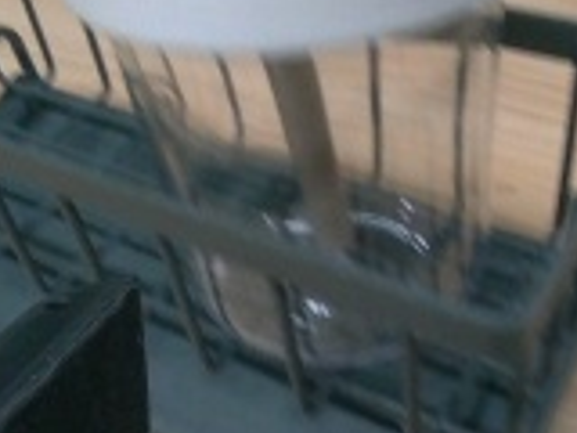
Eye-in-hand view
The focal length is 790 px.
Weighing the point at 506,362 against the point at 322,420 for camera distance, the nearer is the point at 506,362.
Given the point at 135,37 and the point at 524,229, the farther one from the lens is the point at 524,229.
The straight-line distance between the point at 135,37 and the point at 445,218 is 63 millimetres.
In this image, the depth of the point at 232,146 is roughly 131 millimetres.
Taking depth into account, the point at 171,92 and the point at 506,362 are 68 millimetres apart.
From the point at 524,229 to the point at 232,146 it is 166 millimetres.
The image puts the point at 171,92 at a depth of 129 millimetres.
